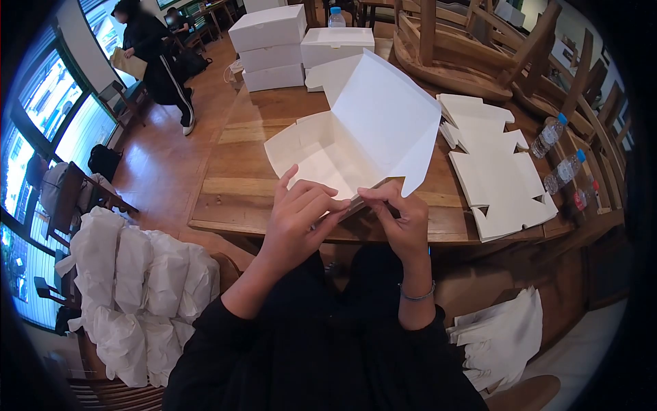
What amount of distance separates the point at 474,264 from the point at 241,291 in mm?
637

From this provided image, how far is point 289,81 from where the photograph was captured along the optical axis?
486mm

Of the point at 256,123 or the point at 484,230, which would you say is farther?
the point at 256,123

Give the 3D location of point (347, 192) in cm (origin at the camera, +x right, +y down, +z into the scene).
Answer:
(4.6, -1.2, 35.7)

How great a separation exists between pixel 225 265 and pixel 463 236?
656 millimetres

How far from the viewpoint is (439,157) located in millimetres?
375

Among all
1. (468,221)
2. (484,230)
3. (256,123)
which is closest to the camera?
(484,230)

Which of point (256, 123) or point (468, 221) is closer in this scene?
point (468, 221)

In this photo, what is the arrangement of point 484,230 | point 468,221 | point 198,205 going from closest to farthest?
point 484,230, point 468,221, point 198,205

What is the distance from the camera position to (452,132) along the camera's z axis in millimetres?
364

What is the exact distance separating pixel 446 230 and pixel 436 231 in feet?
0.070

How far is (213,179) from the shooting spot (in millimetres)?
403

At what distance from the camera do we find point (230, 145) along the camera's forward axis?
1.426 ft

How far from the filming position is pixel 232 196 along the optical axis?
379 millimetres

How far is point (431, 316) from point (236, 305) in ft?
1.070

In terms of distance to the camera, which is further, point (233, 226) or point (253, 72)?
point (253, 72)

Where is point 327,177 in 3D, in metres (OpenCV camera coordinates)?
(0.012, -0.040, 0.376)

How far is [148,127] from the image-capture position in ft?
5.901

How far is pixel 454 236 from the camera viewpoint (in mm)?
311

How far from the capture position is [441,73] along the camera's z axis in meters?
0.420

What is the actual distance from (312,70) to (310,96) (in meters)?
0.186

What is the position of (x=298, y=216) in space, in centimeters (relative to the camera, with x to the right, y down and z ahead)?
(-2.5, 1.8, 23.4)

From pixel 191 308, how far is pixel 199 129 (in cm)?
160.6
